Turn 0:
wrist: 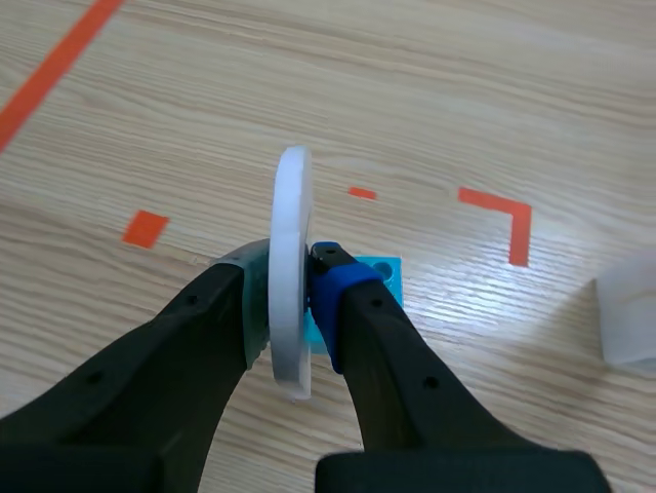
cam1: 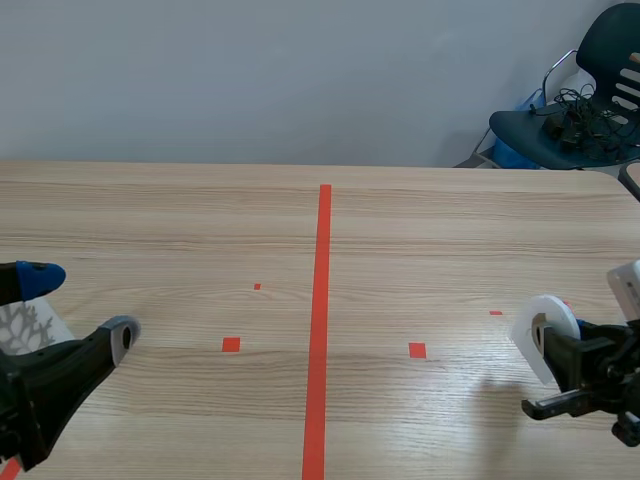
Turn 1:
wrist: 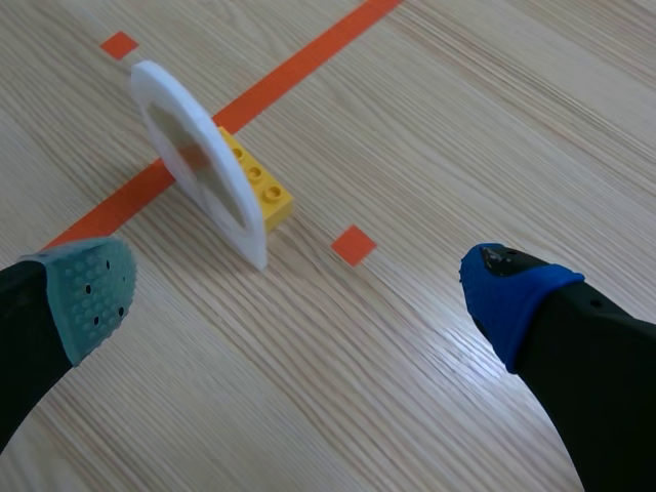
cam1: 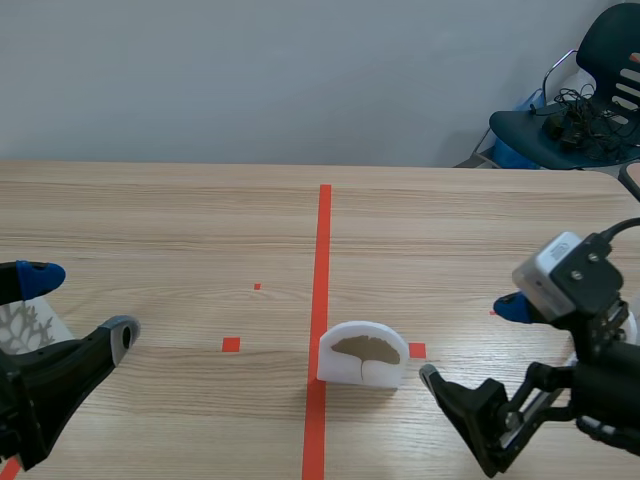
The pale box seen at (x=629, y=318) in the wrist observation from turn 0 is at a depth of 0.191 meters.
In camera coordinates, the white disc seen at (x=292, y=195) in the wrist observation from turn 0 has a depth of 0.102 meters.
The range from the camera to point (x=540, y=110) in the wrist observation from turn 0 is 0.265 meters.
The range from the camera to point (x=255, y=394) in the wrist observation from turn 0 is 0.185 meters.
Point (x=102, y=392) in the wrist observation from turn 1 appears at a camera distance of 0.197 meters.
